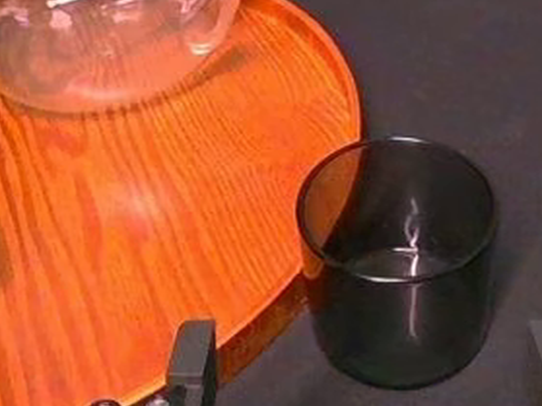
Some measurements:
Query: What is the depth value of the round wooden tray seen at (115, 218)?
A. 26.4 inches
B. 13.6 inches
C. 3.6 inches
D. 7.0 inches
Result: B.
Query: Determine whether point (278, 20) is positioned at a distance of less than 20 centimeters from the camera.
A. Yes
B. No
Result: B.
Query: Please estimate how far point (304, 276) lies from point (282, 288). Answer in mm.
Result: 16 millimeters.
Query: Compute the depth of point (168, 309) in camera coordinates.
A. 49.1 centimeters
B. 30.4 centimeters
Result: B.
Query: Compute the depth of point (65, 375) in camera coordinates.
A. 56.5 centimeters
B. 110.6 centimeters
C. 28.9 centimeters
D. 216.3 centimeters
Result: C.
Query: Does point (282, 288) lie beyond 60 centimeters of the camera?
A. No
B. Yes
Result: A.
